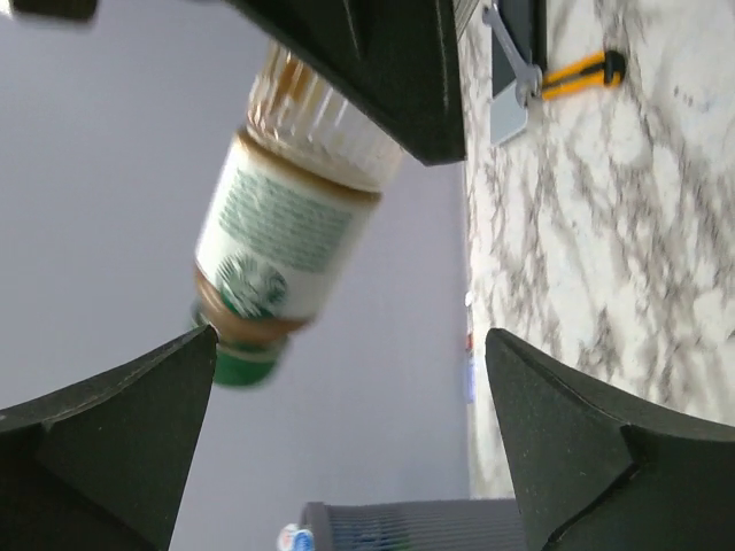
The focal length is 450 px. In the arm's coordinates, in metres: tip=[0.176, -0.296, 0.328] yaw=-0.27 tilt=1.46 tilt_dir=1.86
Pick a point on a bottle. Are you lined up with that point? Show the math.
Bottle: pixel (307, 169)
Spot straight below the gripper: right of the image
Error right in the image: about 0.017 m (as if seen from straight overhead; perspective puts the point's pixel left of the landing spot)
Error up in the image: about 0.050 m
Image right, in the arm's axes = (cos(yaw), sin(yaw)) = (cos(-0.27), sin(-0.27)) = (0.964, -0.267)
Image up, in the arm's axes = (-sin(yaw), cos(yaw)) = (0.267, 0.964)
Move = error right * image right + error up * image up = 0.017 * (0.964, -0.267) + 0.050 * (0.267, 0.964) = (0.030, 0.044) m
New position = tip + move = (0.176, -0.296) + (0.030, 0.044) = (0.206, -0.252) m
Length of the move = sqrt(0.030^2 + 0.044^2) = 0.053 m
Lined up (within 0.02 m)? 0.053 >= 0.02, so no
